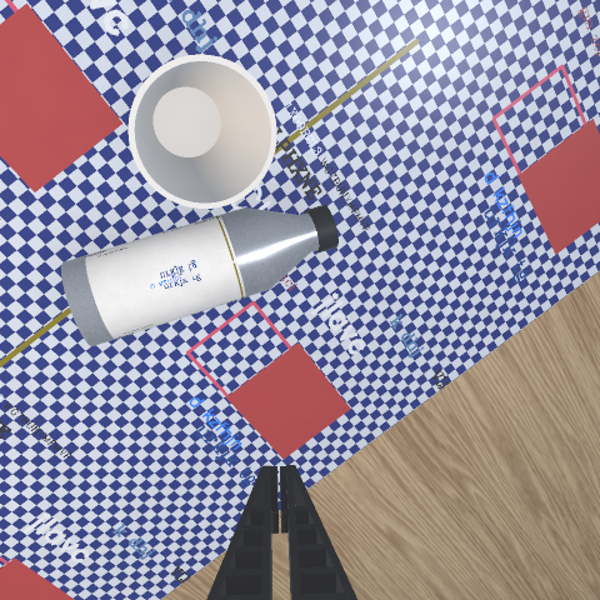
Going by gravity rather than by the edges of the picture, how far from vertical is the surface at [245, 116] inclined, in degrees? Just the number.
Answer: 7
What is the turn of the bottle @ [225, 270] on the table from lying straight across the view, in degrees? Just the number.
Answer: 13
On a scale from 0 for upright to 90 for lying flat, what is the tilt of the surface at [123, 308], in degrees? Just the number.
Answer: 87
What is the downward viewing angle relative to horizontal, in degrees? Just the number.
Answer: 64
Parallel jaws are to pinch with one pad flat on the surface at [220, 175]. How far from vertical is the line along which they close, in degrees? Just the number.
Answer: 84
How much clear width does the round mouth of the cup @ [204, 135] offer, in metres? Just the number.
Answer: 0.066
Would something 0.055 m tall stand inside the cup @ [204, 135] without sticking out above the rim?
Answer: Yes.
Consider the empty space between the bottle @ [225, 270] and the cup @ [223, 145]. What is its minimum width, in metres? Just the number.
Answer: 0.027
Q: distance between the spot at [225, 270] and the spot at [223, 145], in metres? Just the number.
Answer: 0.082
